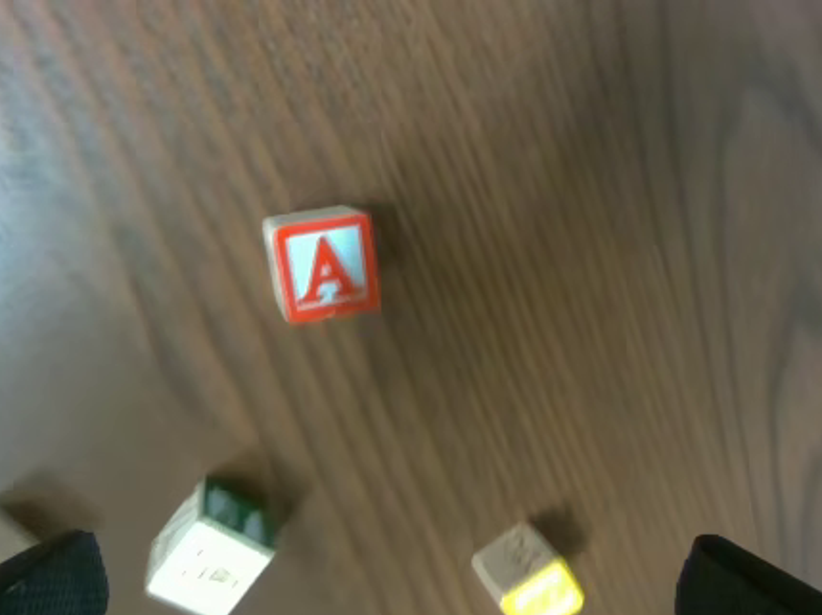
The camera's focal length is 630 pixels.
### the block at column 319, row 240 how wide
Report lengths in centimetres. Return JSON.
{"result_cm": 3.2}

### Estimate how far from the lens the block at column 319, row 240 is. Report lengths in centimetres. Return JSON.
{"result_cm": 18.7}

